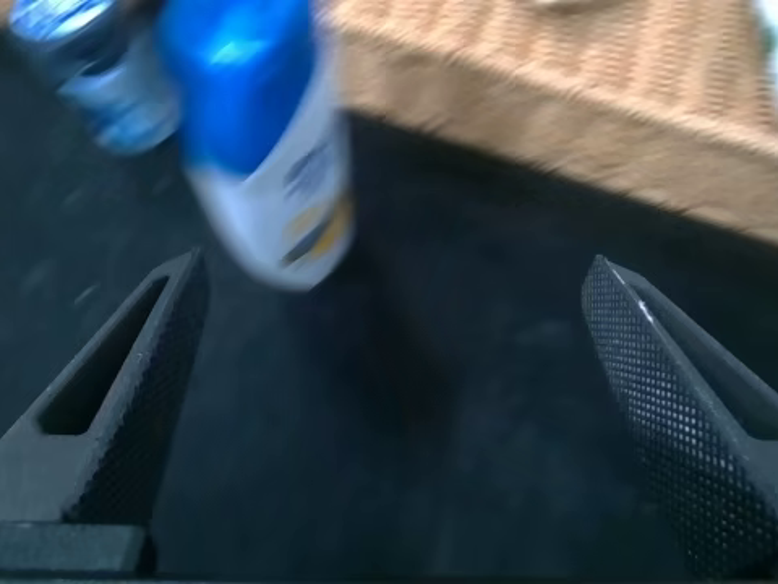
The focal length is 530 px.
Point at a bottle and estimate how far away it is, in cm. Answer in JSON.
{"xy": [94, 57], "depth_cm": 22.7}
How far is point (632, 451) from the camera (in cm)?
24.0
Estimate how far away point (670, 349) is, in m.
0.093
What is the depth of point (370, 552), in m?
0.237
